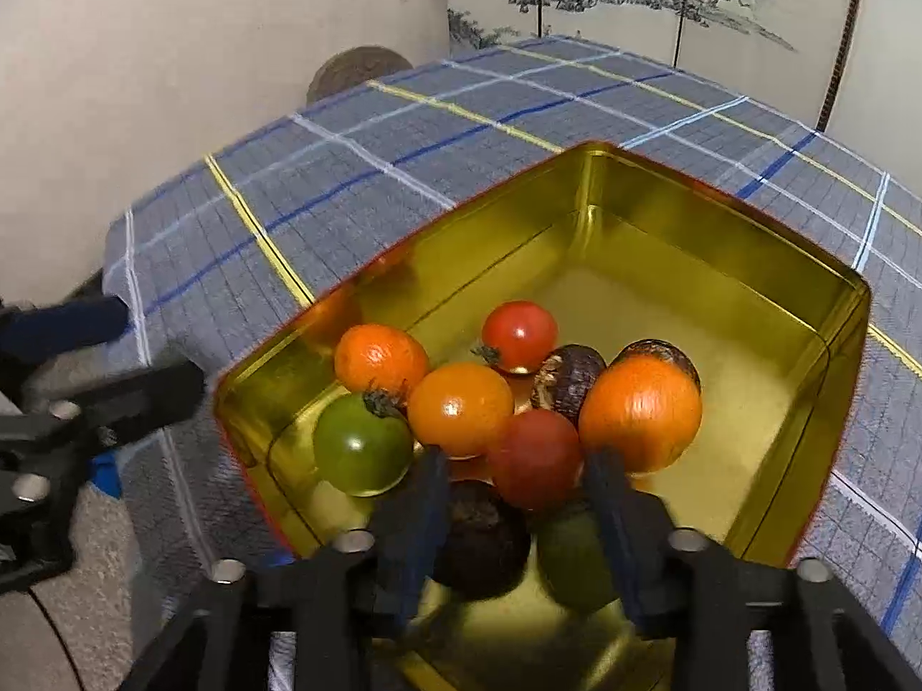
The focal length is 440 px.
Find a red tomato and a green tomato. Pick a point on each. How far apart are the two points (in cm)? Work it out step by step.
Red tomato: pixel (535, 457), depth ≈ 12.9 cm
Green tomato: pixel (363, 444), depth ≈ 13.8 cm
Gap across the image ≈ 5.6 cm
Depth gap = 13.8 - 12.9 = 0.9 cm
Distance = √(gap across the image² + depth gap²) = √(5.6² + 0.9²) = 5.7 cm
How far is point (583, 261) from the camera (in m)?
0.235
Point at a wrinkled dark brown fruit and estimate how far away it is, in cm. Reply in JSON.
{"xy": [571, 370], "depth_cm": 15.4}
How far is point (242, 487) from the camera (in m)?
0.155
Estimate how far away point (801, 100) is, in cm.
64.1
